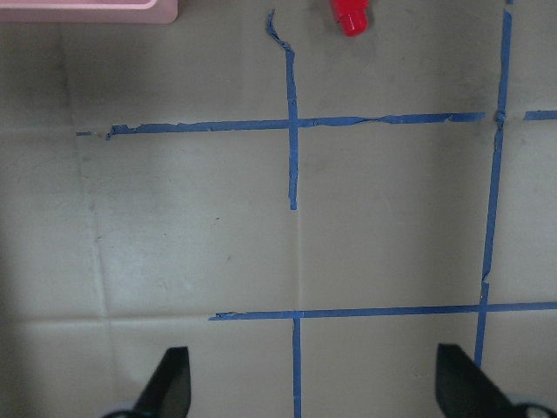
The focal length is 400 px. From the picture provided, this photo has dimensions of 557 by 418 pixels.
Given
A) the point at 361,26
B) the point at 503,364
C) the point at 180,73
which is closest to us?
the point at 361,26

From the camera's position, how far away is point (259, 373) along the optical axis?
539 millimetres

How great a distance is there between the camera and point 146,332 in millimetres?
525

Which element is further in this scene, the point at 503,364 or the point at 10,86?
the point at 503,364

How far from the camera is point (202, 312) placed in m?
0.52

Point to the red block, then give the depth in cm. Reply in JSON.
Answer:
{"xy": [349, 15], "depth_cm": 41.1}

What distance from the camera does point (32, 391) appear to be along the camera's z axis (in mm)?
545

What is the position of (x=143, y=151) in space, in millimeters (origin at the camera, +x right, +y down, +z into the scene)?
(-160, -67, 472)

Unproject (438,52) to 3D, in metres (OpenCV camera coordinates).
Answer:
(0.174, -0.173, 0.447)

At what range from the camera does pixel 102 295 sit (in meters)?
0.51

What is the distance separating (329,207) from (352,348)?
7.60 inches

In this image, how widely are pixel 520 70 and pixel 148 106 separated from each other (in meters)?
0.42

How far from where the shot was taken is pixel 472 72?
451mm

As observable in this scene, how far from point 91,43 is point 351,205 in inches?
13.56

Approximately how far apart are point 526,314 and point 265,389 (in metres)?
0.35

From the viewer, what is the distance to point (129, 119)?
1.520 feet

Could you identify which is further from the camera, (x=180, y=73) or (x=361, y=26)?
(x=180, y=73)

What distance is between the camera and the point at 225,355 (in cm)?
53.3
